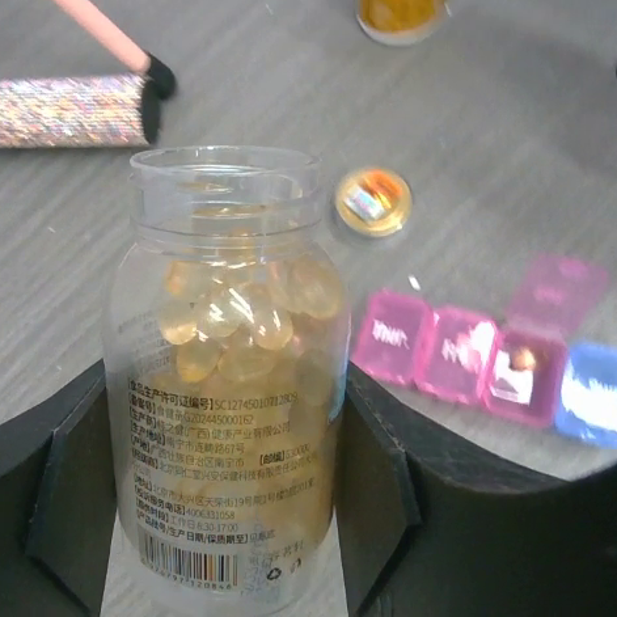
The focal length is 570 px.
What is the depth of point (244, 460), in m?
0.099
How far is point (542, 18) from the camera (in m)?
0.316
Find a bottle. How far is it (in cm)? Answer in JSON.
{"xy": [228, 308], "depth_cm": 9.3}
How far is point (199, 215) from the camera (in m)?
0.091
